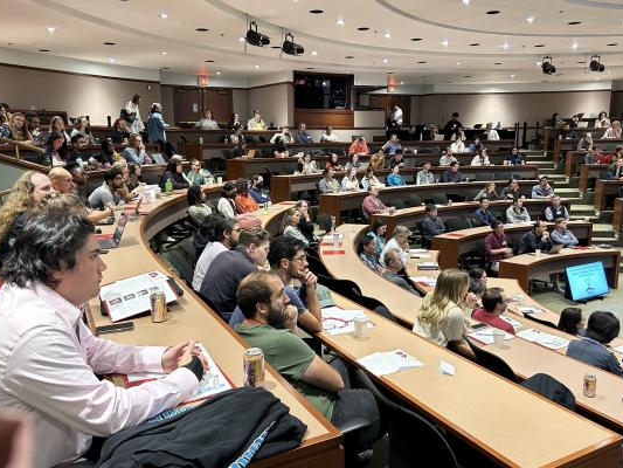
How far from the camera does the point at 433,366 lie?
108 inches

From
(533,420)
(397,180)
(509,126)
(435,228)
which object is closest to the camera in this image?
(533,420)

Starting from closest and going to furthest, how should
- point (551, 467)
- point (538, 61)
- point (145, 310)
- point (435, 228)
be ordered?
1. point (551, 467)
2. point (145, 310)
3. point (435, 228)
4. point (538, 61)

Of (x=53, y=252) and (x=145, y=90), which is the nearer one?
(x=53, y=252)

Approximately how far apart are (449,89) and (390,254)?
55.6ft

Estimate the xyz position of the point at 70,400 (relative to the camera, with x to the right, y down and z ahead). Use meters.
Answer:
(-0.62, 0.43, 1.33)

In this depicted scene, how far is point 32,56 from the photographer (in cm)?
1364

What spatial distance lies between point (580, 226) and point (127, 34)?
1015cm

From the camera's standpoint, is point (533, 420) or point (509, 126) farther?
point (509, 126)

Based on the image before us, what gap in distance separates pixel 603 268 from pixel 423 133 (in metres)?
9.23

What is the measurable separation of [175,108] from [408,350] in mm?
17252

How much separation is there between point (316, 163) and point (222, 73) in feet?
23.8

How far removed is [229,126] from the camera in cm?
1565

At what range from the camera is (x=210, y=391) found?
1.76 metres

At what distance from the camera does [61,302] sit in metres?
1.51

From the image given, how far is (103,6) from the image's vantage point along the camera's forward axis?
8.64 m

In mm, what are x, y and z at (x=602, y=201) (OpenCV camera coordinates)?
(6969, -770, 12131)

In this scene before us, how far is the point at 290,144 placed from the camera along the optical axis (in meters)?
13.7

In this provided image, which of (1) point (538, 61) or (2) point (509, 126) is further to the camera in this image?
(2) point (509, 126)

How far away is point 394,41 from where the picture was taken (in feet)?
40.7

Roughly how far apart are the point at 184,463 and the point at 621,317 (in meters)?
7.78

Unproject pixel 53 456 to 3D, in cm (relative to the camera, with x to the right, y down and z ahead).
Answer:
(-70, 60, 140)

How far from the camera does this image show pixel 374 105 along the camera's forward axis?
68.7 ft
